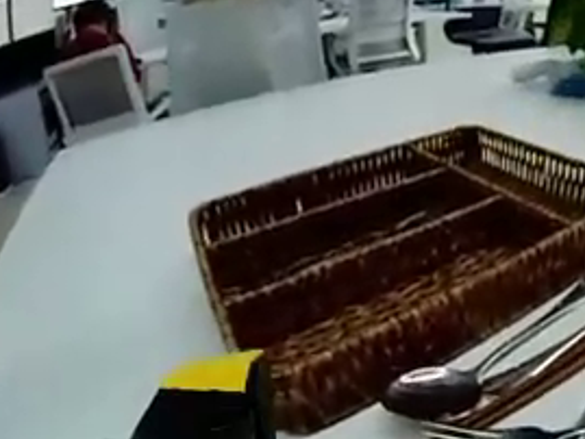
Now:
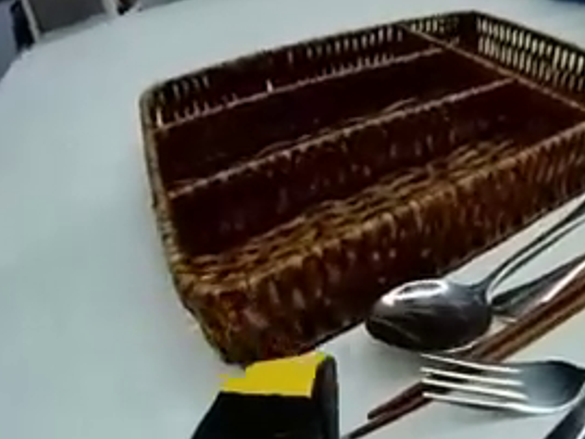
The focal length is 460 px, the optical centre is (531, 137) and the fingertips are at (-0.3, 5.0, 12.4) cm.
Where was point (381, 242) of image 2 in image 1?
[391, 340]
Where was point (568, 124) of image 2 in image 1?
[545, 235]
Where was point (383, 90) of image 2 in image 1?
[397, 205]
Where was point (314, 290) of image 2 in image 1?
[341, 377]
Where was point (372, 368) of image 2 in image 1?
[386, 433]
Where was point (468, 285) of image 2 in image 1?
[463, 371]
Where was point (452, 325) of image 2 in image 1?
[449, 401]
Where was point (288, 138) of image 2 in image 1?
[317, 252]
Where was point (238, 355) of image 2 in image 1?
[283, 422]
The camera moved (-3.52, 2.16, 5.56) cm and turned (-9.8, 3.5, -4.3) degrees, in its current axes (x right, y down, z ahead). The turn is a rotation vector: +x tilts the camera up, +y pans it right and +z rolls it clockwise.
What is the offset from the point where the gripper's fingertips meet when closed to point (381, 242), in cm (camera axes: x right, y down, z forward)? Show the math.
Same point in image 1: (391, 340)
Lens distortion: too large to triangulate
Estimated depth ≈ 17.7 cm
Right of the camera ≈ -6.1 cm
Down from the camera ≈ 4.3 cm
Offset = (right, down, depth) - fingertips = (-6.1, 4.3, 17.7) - (-0.3, 5.0, 12.4) = (-5.8, -0.7, 5.3) cm
If I closed now, would that point be between the fingertips? no
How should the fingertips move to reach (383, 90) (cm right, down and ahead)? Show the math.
Same point in image 1: (397, 205)
Lens distortion: too large to triangulate
Estimated depth ≈ 34.0 cm
Right of the camera ≈ -11.4 cm
Down from the camera ≈ -3.7 cm
Offset = (right, down, depth) - fingertips = (-11.4, -3.7, 34.0) - (-0.3, 5.0, 12.4) = (-11.1, -8.7, 21.6) cm
If I closed now, would that point be between the fingertips? no
